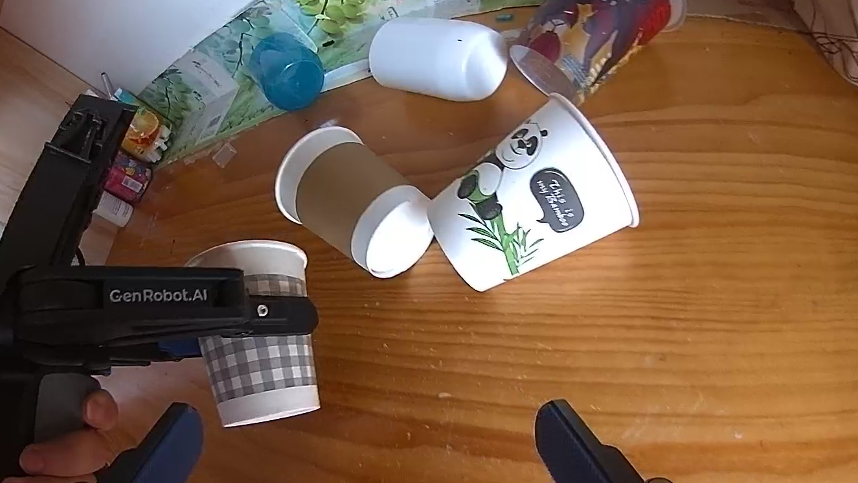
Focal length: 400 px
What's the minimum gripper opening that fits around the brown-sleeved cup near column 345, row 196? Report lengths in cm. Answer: ~5.4 centimetres.
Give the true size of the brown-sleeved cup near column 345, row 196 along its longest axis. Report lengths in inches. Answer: ~4.0 inches.
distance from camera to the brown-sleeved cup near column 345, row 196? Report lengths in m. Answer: ~0.206 metres.
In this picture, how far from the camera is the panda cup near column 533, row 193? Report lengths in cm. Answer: ~14.8 centimetres.
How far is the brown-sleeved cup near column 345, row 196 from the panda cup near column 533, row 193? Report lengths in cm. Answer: ~9.8 centimetres.
